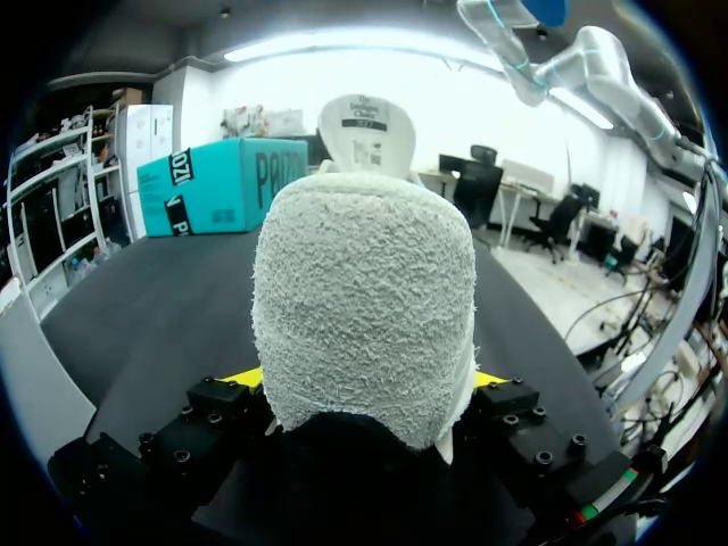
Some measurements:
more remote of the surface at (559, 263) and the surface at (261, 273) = The surface at (559, 263)
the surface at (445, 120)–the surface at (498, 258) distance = 1.89 meters
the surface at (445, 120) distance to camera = 2.48 meters
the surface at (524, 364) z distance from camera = 0.14 meters
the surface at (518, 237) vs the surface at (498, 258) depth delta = 0.67 meters
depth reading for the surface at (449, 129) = 2.53 meters
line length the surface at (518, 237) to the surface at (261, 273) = 3.71 meters
